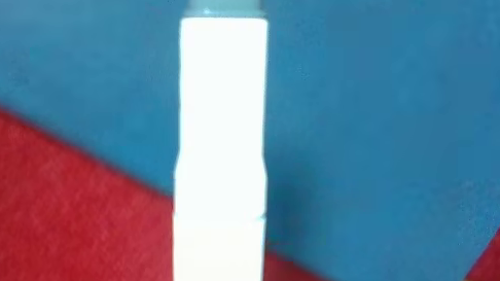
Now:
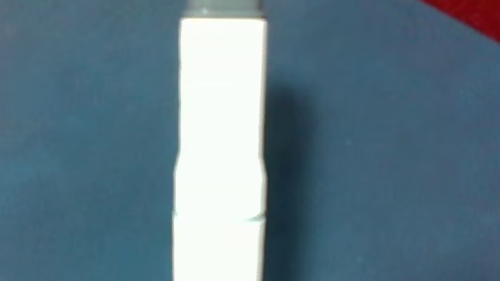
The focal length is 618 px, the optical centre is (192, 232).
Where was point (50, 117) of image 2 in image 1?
out of view
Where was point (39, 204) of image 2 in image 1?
out of view
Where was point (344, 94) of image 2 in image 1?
out of view
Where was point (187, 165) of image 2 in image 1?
moved
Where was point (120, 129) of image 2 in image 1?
out of view
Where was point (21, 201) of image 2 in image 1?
out of view
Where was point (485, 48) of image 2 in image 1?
out of view
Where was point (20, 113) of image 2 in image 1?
out of view
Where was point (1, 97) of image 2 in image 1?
out of view
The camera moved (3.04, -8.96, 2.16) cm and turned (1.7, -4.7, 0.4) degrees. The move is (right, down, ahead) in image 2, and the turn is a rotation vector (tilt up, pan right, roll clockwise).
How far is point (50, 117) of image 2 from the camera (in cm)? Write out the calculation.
Same point in image 1: out of view, so can't triangulate
Depth: about 14.7 cm
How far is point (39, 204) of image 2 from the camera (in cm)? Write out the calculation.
Same point in image 1: out of view, so can't triangulate
Depth: about 15.3 cm
